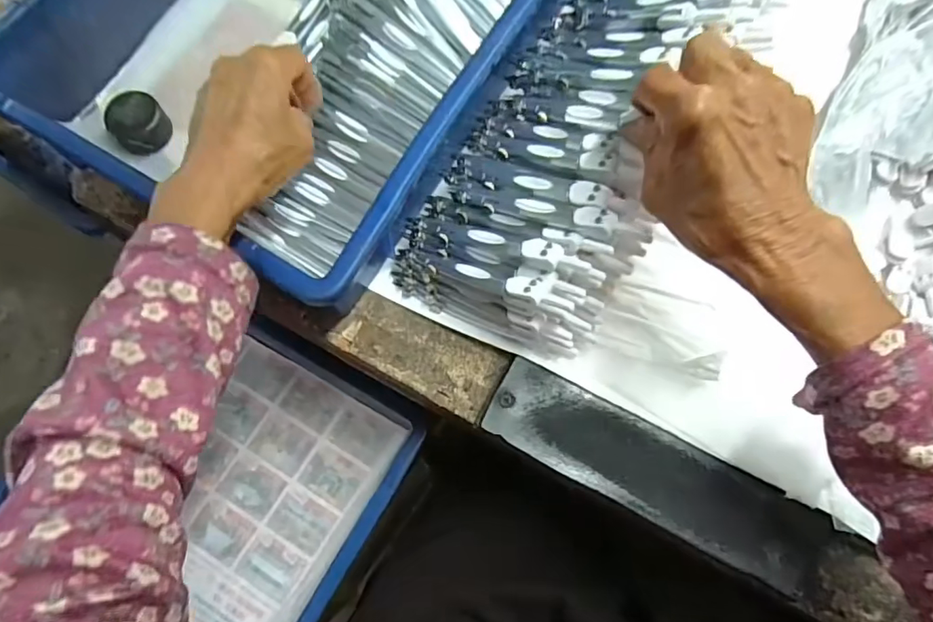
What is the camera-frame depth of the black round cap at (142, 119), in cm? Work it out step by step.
Opposite edges: (114, 96), (159, 151)
Actual size across the line of sight: about 5.0 cm
Size in the image = sqrt((159 - 114)^2 + (151 - 96)^2) = 71 px
Focal length: about 520 px
Depth = focal length * actual size / size in the image = 520 * 5.0 / 71 = 36.6 cm
